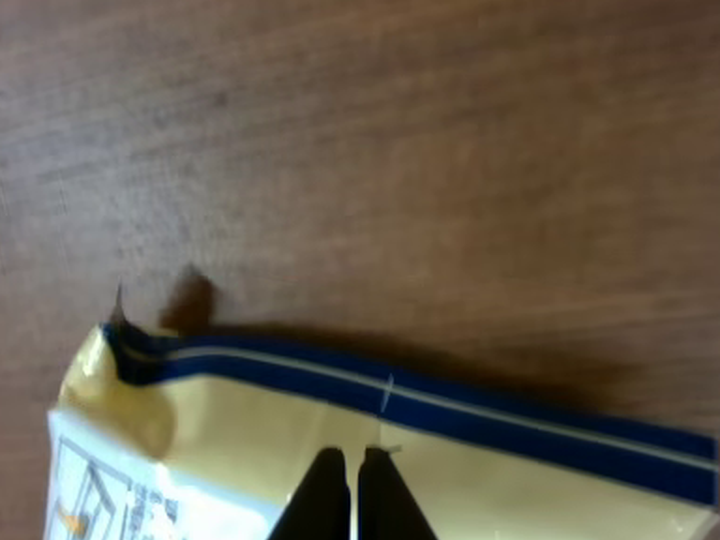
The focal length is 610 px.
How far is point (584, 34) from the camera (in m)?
0.114
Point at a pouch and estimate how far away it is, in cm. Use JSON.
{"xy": [509, 467], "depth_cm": 12.2}
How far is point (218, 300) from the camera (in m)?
0.141
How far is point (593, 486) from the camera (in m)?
0.119
